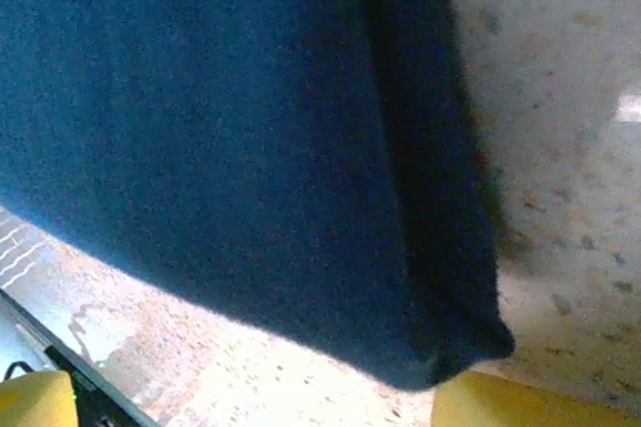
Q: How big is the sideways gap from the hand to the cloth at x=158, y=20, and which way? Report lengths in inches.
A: 0.6 inches to the left
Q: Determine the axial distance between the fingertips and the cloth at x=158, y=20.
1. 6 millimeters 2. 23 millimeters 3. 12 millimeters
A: 2. 23 millimeters
